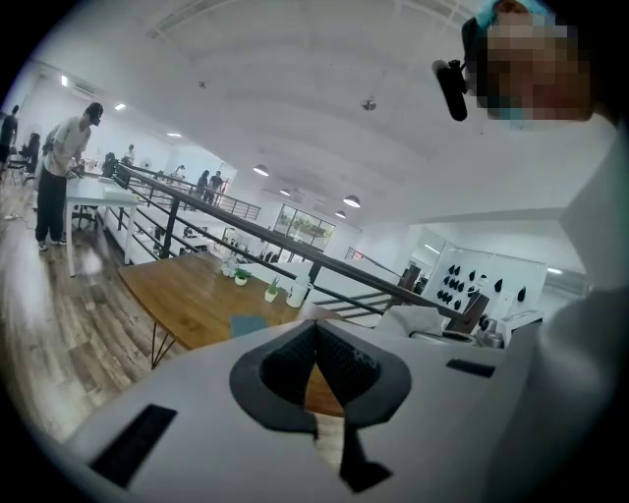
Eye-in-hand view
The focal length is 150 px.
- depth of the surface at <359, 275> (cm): 97.3
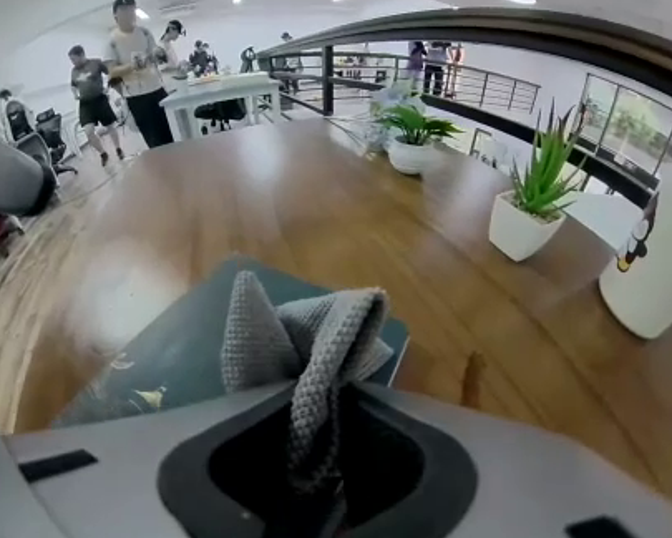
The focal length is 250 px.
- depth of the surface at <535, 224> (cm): 17.1
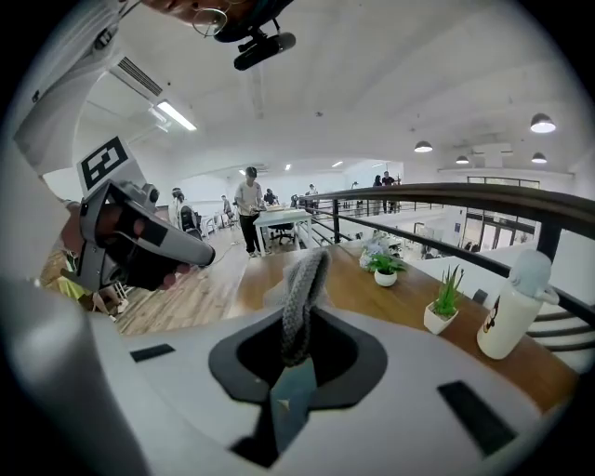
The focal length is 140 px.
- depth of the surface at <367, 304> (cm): 29.7
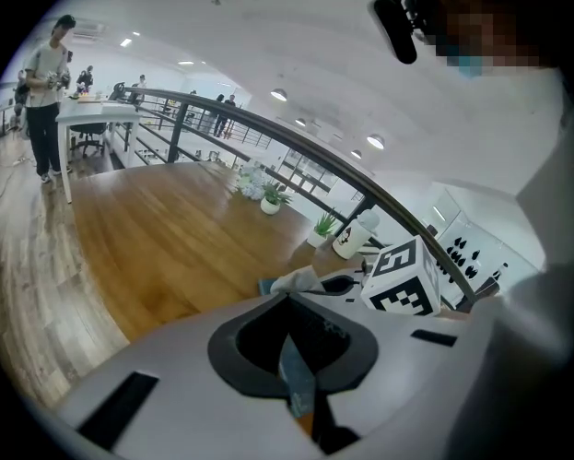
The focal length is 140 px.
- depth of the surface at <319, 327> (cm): 7.0
